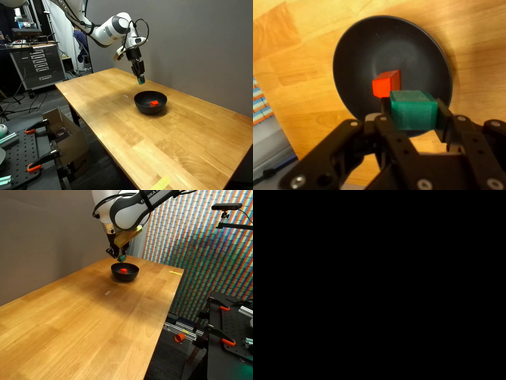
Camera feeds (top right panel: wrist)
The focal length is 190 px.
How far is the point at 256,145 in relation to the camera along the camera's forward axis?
2.338 ft

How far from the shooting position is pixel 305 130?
1.640 ft

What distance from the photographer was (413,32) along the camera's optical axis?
0.247 metres

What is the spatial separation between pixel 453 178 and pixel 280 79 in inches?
18.13

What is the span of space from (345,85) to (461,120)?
0.697 feet

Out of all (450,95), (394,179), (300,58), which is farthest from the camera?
(300,58)

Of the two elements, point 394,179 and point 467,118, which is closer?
point 394,179

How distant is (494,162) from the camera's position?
0.263 feet

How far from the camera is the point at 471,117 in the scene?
29.3 centimetres

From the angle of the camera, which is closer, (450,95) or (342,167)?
(342,167)

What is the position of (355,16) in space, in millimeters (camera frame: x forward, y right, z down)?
(307, -38, -125)

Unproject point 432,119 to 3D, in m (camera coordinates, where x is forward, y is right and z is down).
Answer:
(0.149, 0.041, 0.019)

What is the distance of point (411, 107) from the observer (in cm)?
14.5

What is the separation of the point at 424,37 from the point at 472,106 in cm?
12.8

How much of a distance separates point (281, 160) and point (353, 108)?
49.4 cm

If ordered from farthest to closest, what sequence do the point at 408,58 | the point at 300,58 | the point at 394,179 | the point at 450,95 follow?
the point at 300,58
the point at 408,58
the point at 450,95
the point at 394,179

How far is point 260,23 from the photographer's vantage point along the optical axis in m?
0.407

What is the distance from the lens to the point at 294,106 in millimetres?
473

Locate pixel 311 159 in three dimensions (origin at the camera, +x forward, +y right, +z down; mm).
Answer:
(88, -31, 29)

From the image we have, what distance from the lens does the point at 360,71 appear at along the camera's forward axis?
0.317 meters

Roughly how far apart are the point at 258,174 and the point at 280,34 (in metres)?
0.466

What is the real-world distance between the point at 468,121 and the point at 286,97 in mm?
450

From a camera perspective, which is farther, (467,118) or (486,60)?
(486,60)
